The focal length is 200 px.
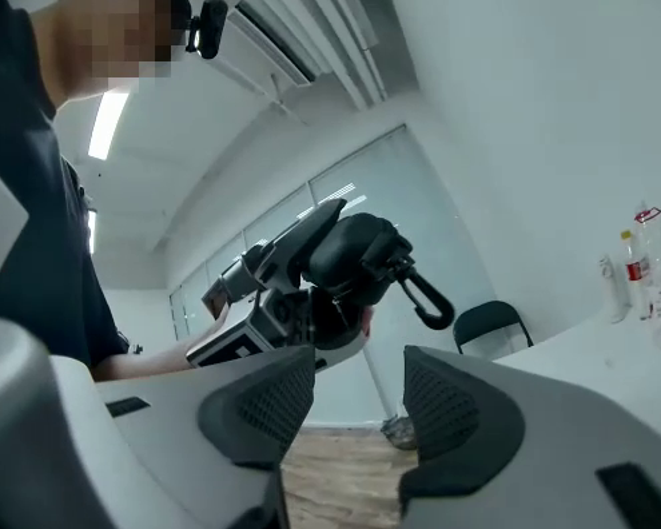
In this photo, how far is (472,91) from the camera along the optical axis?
63.7 centimetres

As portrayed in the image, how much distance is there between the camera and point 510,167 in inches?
26.92

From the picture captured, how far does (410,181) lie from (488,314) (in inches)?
45.68

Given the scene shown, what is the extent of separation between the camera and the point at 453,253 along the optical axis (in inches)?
50.62

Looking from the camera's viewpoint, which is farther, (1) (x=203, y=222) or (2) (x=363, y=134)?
(1) (x=203, y=222)

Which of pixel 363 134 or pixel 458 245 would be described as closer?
pixel 458 245

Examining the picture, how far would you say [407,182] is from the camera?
1465mm

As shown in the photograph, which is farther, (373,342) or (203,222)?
(203,222)

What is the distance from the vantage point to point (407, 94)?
56.12 inches

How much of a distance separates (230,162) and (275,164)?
1069mm

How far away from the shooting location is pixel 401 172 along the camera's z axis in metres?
1.493

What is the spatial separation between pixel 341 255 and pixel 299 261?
0.162 ft

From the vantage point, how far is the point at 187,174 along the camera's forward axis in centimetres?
253.2

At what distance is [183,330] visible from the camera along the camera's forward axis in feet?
11.418

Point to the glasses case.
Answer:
[350, 249]

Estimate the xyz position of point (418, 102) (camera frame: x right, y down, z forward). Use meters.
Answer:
(0.758, -1.468, 1.379)

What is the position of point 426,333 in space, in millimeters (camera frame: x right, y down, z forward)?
(705, 529, 1374)

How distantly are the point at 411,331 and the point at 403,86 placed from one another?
7.383ft
